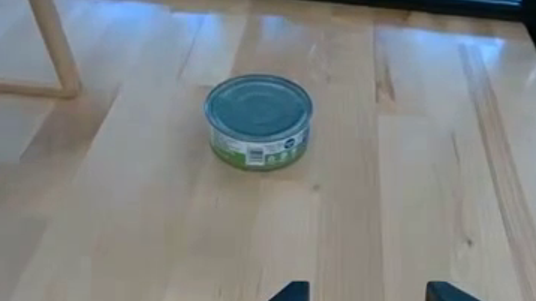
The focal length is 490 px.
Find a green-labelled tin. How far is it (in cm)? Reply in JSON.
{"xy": [258, 108], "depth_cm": 38.0}
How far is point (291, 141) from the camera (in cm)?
36.9
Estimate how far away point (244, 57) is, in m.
0.481
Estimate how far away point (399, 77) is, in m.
0.482
